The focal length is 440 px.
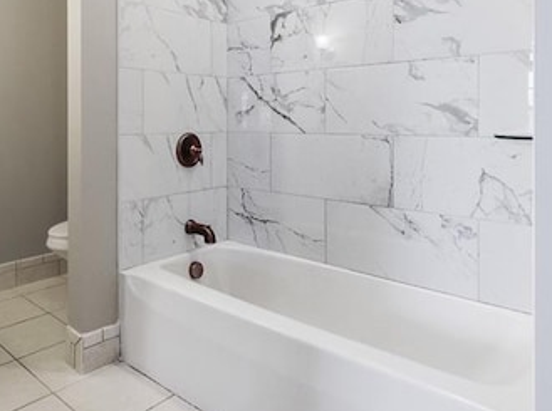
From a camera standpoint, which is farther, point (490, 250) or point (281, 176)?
point (281, 176)

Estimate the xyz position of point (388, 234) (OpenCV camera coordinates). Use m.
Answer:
(0.42, 0.09, 1.92)

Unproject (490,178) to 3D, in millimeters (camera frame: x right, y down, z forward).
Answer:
(703, -112, 1692)

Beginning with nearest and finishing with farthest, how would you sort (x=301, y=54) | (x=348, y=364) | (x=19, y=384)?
(x=348, y=364) → (x=19, y=384) → (x=301, y=54)

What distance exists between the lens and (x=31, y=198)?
258 cm

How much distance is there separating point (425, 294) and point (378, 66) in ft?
2.90

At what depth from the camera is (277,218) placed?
2.22 metres

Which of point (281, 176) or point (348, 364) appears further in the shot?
point (281, 176)

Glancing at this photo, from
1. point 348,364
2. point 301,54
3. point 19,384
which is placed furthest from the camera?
point 301,54

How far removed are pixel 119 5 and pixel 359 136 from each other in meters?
1.14

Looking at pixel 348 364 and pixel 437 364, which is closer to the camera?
pixel 348 364

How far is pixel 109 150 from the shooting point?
1.75 meters

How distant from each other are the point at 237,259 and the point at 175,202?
42 centimetres

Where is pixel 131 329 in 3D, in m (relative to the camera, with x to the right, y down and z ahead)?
(-0.62, 0.51, 1.88)

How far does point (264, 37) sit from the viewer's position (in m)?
2.10

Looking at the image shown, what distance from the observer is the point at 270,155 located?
7.15 ft

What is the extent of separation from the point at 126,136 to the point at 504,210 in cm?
141

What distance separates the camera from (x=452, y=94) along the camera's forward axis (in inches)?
67.1

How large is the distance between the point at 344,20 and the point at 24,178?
6.75ft

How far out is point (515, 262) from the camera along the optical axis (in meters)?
1.69

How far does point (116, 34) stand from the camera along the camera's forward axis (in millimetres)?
1689

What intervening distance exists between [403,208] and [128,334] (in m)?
1.23

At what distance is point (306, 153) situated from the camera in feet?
6.80
